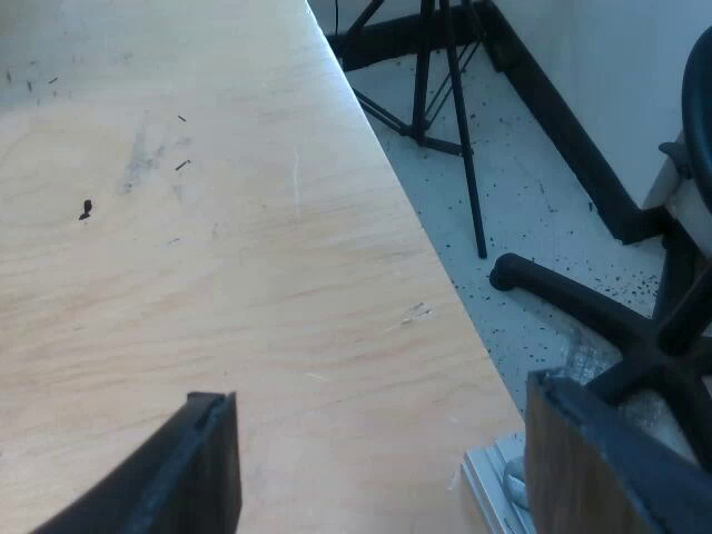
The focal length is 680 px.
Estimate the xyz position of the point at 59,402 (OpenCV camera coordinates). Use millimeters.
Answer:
(-134, 54, 300)

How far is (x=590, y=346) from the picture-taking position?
115.5cm

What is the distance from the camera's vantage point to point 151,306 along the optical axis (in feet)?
1.074

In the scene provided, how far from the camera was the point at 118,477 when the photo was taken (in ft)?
0.285

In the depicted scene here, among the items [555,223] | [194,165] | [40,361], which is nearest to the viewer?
[40,361]

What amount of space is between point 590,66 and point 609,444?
1.253 m

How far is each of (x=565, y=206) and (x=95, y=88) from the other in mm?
1066

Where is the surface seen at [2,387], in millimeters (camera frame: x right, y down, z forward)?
(-161, 48, 304)

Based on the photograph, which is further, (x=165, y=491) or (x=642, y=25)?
(x=642, y=25)

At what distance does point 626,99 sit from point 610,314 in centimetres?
36.5

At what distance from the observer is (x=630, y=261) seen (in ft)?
4.112

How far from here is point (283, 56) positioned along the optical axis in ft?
1.410

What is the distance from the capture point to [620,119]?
3.871 feet

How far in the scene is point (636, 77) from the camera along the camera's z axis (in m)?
1.100

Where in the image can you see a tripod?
(445, 100)

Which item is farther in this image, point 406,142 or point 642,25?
point 406,142

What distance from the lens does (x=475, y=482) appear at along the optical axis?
0.268 m

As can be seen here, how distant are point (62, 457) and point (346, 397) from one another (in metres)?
0.121
